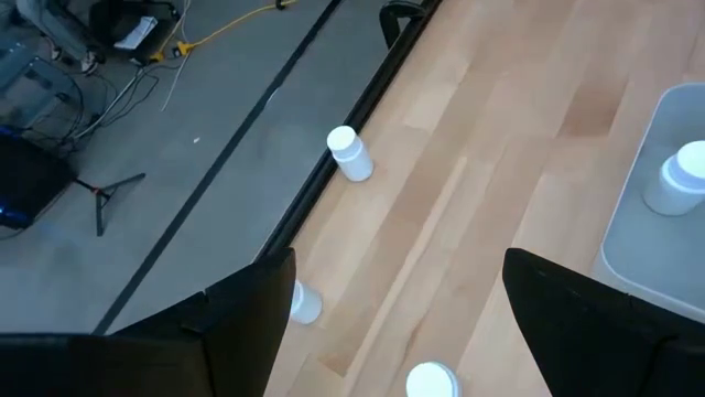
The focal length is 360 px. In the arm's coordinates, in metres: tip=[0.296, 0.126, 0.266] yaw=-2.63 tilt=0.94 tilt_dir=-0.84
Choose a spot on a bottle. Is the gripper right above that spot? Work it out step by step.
Bottle: pixel (346, 145)
Spot straight below the gripper: (449, 372)
Error right in the picture ≈ -0.083 m
Error up in the picture ≈ 0.237 m
Picture right, in the arm's axes = (cos(yaw), sin(yaw)) = (cos(-2.63), sin(-2.63)) = (-0.872, -0.490)
Picture up, in the arm's axes = (-sin(yaw), cos(yaw)) = (0.490, -0.872)
Move = error right · picture right + error up · picture up = -0.083 · (-0.872, -0.490) + 0.237 · (0.490, -0.872) = (0.189, -0.166) m
Goal = tip + move = (0.296, 0.126) + (0.189, -0.166) = (0.485, -0.040) m
Distance to move = √(0.189² + (-0.166)²) = 0.252 m
Lined up (within 0.02 m)? 0.252 ≥ 0.02, so no
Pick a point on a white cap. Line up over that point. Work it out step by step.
White cap: pixel (432, 381)
Spot straight below the gripper: (449, 372)
Error right in the picture ≈ -0.011 m
Error up in the picture ≈ -0.013 m
Picture right, in the arm's axes = (cos(yaw), sin(yaw)) = (cos(-2.63), sin(-2.63)) = (-0.872, -0.490)
Picture up, in the arm's axes = (-sin(yaw), cos(yaw)) = (0.490, -0.872)
Move = error right · picture right + error up · picture up = -0.011 · (-0.872, -0.490) + (-0.013) · (0.490, -0.872) = (0.003, 0.017) m
Goal = tip + move = (0.296, 0.126) + (0.003, 0.017) = (0.299, 0.143) m
Distance to move = √(0.003² + 0.017²) = 0.017 m
Already lined up (within 0.02 m)? 0.017 < 0.02, so yes
